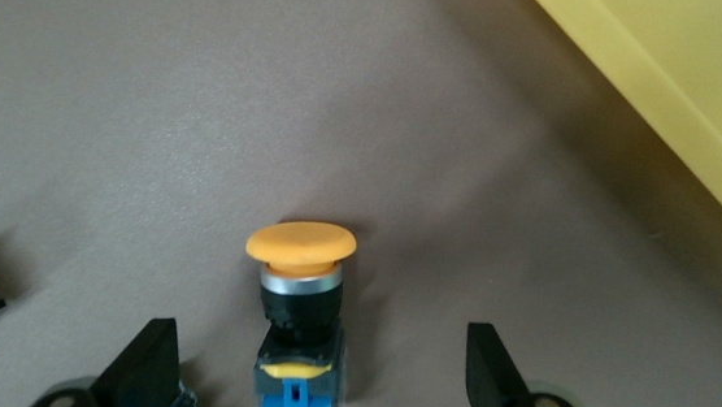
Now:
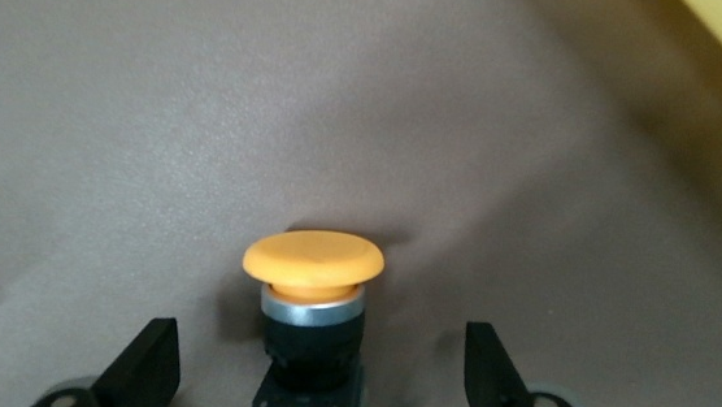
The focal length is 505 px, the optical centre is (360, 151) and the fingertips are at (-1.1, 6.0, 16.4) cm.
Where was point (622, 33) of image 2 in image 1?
[540, 60]
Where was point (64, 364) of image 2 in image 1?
[97, 338]
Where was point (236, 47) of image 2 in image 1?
[234, 75]
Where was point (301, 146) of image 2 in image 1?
[289, 154]
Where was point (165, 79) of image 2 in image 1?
[176, 103]
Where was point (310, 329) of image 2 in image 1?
[300, 297]
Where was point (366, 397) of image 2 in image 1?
[347, 353]
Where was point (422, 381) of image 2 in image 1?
[392, 340]
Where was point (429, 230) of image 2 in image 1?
[393, 219]
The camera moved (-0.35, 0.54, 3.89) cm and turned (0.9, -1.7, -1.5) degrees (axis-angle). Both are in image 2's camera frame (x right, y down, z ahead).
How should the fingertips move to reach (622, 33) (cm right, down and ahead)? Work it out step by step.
Same point in image 1: (540, 60)
Lens distortion: small
Corrected for the turn = (540, 60) rotated by (-0.9, 1.7, 1.5) degrees = (559, 72)
Disparity in x = 559 - 622 = -63 px
Pixels from centre = 559 - 360 = 199 px
Depth = (focal length * move right - pixels from centre * move ahead) / disparity = (505 * (-0.35) - 199 * 3.89) / (-63) = (-176.75 - 774.11) / (-63) = -950.86 / (-63) = 15.1 cm
Right of the camera = (x - centre x) * depth / focal length = (622 - 360) * 15.1 / 505 = 7.8 cm
Down from the camera = (y - centre y) * depth / focal length = (33 - 151) * 15.1 / 505 = -3.5 cm
Offset = (right, down, depth) - fingertips = (7.8, -3.5, 15.1) - (-1.1, 6.0, 16.4) = (8.9, -9.5, -1.3) cm
Would closing now pinch that exact spot? no
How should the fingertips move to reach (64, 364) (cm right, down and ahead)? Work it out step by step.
Same point in image 1: (97, 338)
Lens distortion: small
Corrected for the turn = (97, 338) rotated by (-0.9, 1.7, 1.5) degrees = (109, 337)
Disparity in x = 109 - 64 = 45 px
Pixels from centre = 109 - 360 = -251 px
Depth = (focal length * move right - pixels from centre * move ahead) / disparity = (505 * (-0.35) - (-251) * 3.89) / 45 = (-176.75 - (-976.39)) / 45 = 799.64 / 45 = 17.8 cm
Right of the camera ~ -10.6 cm
Down from the camera ~ 7.6 cm
Offset = (right, down, depth) - fingertips = (-10.6, 7.6, 17.8) - (-1.1, 6.0, 16.4) = (-9.5, 1.6, 1.4) cm
Would closing now pinch that exact spot? no
